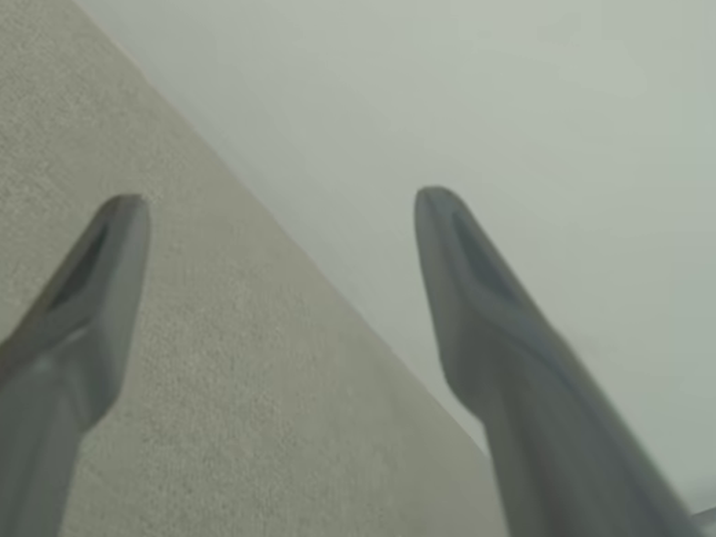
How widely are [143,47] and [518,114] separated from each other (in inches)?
15.05

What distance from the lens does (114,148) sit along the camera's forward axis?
34.7 cm

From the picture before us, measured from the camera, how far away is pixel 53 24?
35.5 cm

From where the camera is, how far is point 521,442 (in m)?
0.07

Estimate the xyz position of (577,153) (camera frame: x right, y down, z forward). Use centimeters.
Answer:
(23.6, -12.6, 73.6)

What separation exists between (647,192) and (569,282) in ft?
0.48

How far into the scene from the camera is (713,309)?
3.030 feet

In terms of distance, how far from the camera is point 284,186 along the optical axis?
720mm

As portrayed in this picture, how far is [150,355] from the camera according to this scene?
0.30 m

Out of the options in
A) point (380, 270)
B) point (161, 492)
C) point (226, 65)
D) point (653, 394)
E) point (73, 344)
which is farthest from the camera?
point (653, 394)

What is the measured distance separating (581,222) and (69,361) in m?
0.78

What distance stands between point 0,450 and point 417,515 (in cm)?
44.0

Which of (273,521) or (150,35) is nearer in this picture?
(273,521)

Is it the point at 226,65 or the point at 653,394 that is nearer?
the point at 226,65

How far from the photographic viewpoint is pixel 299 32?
1.989ft

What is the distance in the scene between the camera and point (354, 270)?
2.656 feet

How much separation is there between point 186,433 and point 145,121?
0.20 meters

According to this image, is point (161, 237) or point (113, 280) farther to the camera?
point (161, 237)

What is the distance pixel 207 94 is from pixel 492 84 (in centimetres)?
28.5

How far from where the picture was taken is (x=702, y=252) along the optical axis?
33.67 inches

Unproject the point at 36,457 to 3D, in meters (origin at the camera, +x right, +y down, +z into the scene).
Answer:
(-0.032, 0.019, 0.069)

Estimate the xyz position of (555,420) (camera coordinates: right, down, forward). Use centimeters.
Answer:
(2.0, 1.5, 7.2)

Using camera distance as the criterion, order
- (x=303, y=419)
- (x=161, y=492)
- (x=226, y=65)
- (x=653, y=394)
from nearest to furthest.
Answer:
(x=161, y=492), (x=303, y=419), (x=226, y=65), (x=653, y=394)
